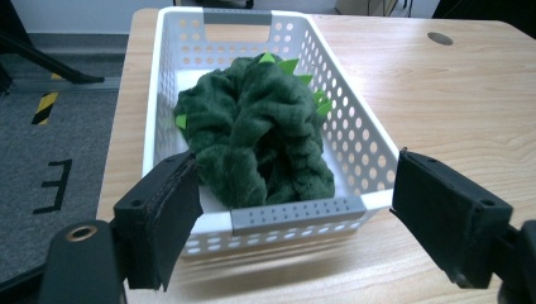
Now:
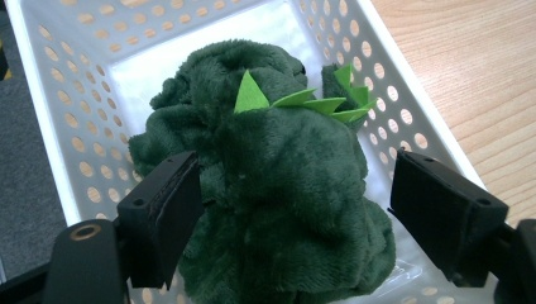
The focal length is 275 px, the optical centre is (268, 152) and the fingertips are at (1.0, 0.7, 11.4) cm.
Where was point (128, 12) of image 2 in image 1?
[204, 42]
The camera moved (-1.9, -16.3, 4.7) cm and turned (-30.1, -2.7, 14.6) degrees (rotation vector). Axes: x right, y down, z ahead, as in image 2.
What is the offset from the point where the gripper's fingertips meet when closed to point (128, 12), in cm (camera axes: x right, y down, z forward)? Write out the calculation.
Match in image 1: (204, 42)
Lens distortion: small
Without the rotation = (204, 42) rotated by (30.1, 2.7, -14.6) degrees = (131, -158)
Shift in y = -158 - 12 = -170 px
Pixels from centre = -158 - 152 = -310 px
Depth = (focal length · move down - pixels from centre · move ahead) / shift = (275 · (-16.3) - (-310) · 4.7) / (-170) = (-4482.5 - (-1457)) / (-170) = -3025.5 / (-170) = 17.8 cm
Right of the camera ≈ -9.2 cm
Down from the camera ≈ -9.2 cm
From the fingertips = (right, down, depth) - fingertips = (-9.2, -9.2, 17.8) - (1.0, 0.7, 11.4) = (-10.2, -9.9, 6.4) cm
Between the fingers? no
